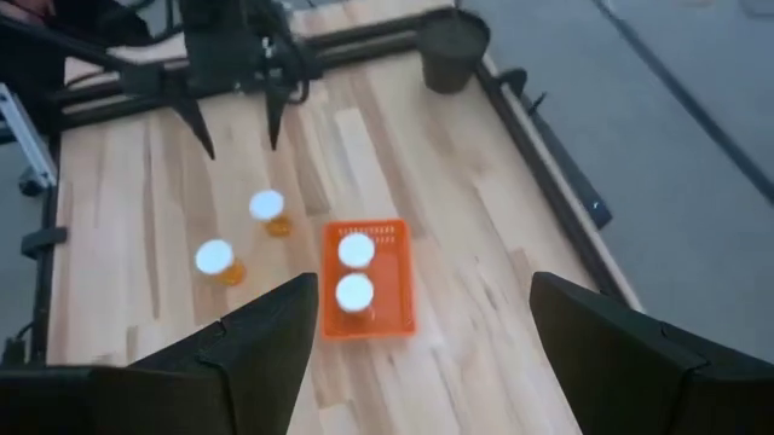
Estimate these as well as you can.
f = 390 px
### To pick up the white cap at (356, 288), how wide is it across? Measure in centimetres.
About 4.3cm.

### Depth to the white cap at (356, 288), please. Measure in centimetres.
About 47.0cm.

